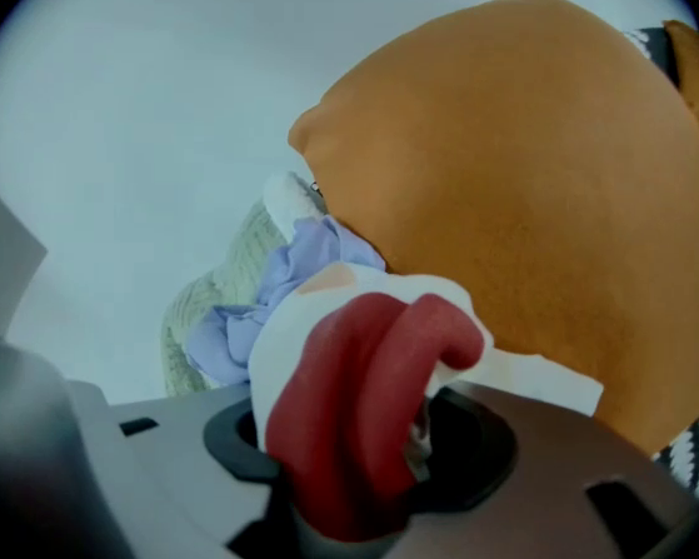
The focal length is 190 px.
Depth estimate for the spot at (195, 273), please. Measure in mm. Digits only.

389

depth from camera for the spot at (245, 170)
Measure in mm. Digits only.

292

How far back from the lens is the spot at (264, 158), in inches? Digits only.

11.2

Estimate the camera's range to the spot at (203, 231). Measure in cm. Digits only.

33.9

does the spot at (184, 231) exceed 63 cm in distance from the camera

no

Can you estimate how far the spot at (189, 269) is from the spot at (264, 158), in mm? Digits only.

324

